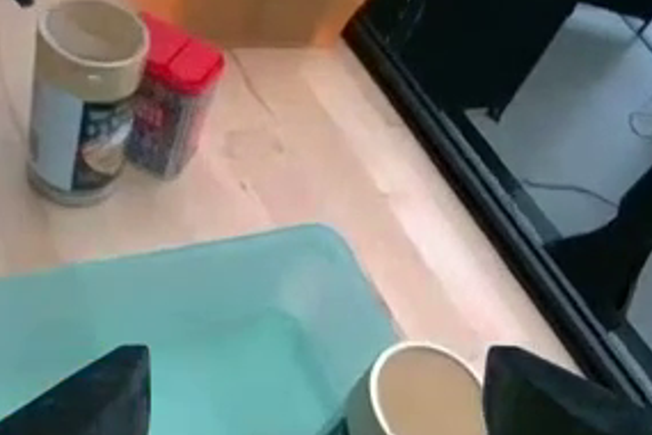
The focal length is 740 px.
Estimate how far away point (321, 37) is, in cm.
61.8
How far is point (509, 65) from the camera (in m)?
1.954
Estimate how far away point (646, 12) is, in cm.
272.6
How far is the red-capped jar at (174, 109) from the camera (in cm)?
46.5
